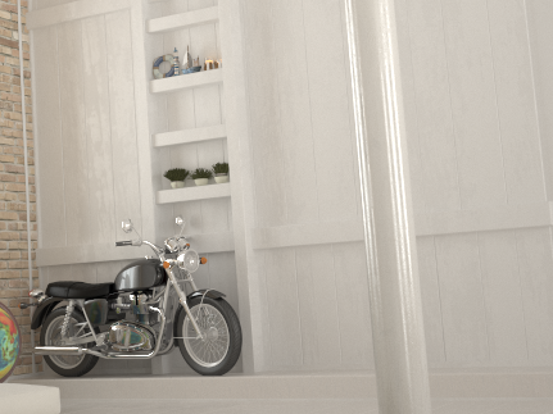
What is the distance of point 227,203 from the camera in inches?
378

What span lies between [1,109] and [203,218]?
2.15 meters

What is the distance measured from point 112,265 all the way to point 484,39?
148 inches

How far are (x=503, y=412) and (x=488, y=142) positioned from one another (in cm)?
221

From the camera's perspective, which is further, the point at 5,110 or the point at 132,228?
the point at 5,110

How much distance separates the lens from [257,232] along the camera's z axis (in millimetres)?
9379

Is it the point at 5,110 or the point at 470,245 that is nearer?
the point at 470,245

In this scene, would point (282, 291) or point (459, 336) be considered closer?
point (459, 336)

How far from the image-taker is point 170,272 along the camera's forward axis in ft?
30.2

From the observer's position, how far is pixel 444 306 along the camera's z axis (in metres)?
8.74

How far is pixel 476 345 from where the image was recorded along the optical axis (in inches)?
339

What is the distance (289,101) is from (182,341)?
2.12m

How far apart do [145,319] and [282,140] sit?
1854mm

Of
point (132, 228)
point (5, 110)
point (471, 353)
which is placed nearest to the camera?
point (471, 353)

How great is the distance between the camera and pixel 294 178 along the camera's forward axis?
9.32m

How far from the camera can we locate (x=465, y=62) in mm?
8711

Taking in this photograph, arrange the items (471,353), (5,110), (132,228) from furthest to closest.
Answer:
(5,110), (132,228), (471,353)

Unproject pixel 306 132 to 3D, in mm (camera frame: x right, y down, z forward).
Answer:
(231, -605, 9289)

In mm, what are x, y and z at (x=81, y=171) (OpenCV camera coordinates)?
(-1773, -325, 10288)

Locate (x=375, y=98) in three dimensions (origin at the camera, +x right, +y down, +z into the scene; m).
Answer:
(0.46, -0.51, 5.42)

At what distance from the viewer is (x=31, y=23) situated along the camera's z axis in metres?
10.5

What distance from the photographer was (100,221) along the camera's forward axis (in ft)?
33.4

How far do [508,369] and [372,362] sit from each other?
117cm
